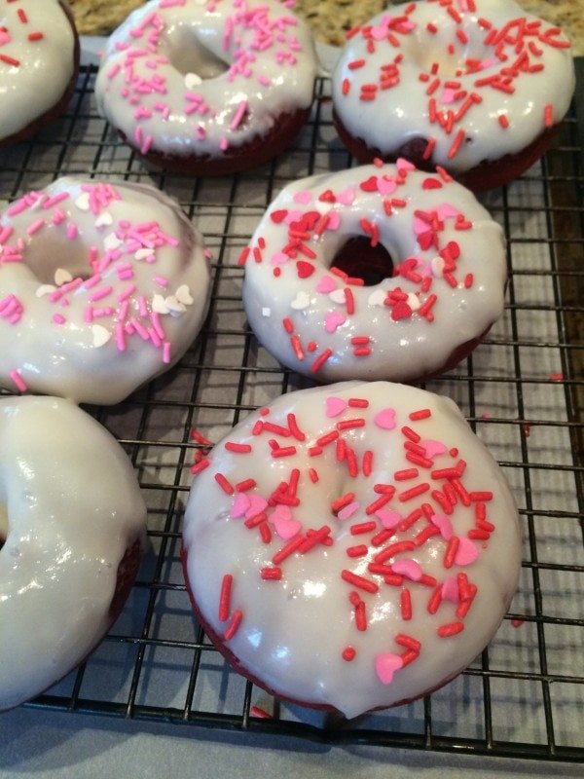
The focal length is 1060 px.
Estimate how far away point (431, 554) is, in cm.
25.8
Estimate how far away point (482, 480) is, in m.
0.27
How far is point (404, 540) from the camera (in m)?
0.26
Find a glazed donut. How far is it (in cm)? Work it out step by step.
Location: (351, 545)
Edge pixels: (191, 589), (512, 501)
Size in the image = √((512 - 191)² + (589 - 501)²) = 333 px
True size ≈ 8.2 cm
Depth = focal length × true size / size in the image = 1060 × 8.2 / 333 = 26.1 cm
